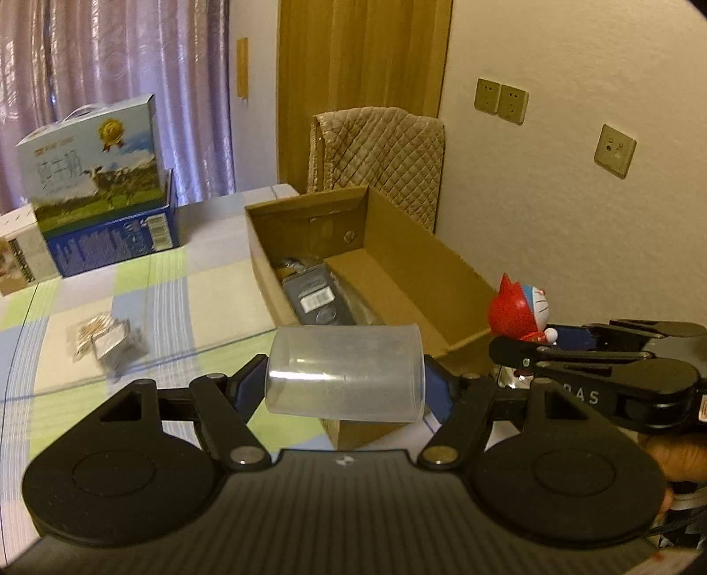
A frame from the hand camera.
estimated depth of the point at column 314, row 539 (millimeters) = 39
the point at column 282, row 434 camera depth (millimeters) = 336
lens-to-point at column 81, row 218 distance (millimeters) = 456
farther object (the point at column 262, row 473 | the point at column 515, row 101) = point at column 515, row 101
